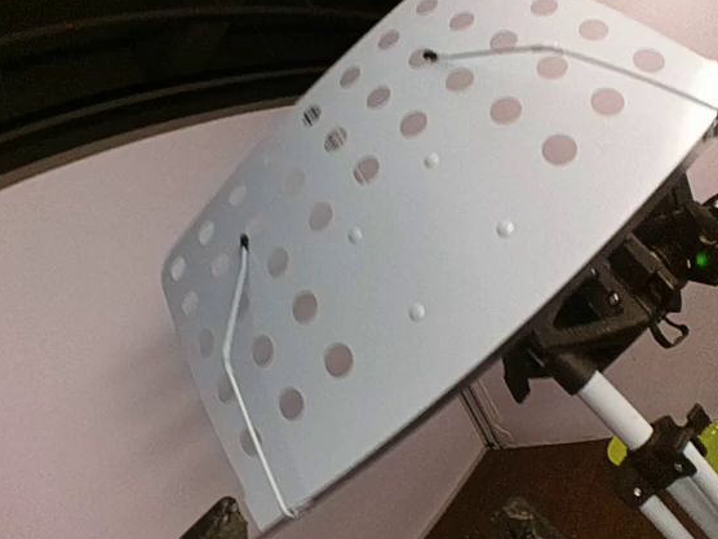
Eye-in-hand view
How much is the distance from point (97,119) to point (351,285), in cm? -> approx. 288.9 cm
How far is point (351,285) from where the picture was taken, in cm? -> approx. 24.7 cm
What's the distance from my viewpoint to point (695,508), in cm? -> approx. 16.8 cm
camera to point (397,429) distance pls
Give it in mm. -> approx. 200 mm
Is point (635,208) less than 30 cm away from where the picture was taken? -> yes
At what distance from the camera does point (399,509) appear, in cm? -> approx. 77.5 cm
